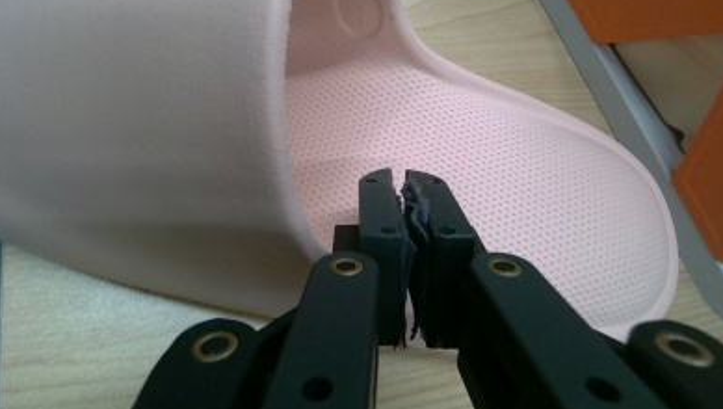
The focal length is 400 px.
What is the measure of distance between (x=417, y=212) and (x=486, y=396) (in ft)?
0.131

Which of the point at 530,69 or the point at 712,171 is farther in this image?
the point at 530,69

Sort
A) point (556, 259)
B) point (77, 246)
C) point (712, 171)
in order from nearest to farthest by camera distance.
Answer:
point (77, 246) → point (556, 259) → point (712, 171)

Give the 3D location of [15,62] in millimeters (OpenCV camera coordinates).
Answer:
(-75, -31, 86)

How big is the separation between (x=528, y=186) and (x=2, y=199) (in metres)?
0.150

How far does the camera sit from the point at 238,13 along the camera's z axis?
7.6cm

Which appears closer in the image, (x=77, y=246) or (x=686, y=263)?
(x=77, y=246)

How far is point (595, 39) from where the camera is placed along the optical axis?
18.7cm

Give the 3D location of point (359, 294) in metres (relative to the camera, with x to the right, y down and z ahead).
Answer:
(0.000, 0.015, 0.066)

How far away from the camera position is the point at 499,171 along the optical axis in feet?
0.469

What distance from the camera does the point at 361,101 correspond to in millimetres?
145

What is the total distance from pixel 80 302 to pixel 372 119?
105 millimetres

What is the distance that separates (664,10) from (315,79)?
0.462ft

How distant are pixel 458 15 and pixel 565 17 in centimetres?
5.7

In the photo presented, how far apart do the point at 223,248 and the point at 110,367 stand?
0.167 feet

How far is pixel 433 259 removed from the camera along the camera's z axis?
0.080m

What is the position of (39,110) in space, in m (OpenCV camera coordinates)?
(-0.071, -0.021, 0.087)

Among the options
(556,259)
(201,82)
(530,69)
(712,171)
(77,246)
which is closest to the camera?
(201,82)

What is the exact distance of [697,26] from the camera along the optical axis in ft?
0.490

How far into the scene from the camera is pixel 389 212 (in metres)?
0.088

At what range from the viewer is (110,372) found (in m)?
0.107

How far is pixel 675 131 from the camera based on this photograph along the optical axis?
0.592 feet

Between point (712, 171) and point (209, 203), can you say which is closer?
point (209, 203)
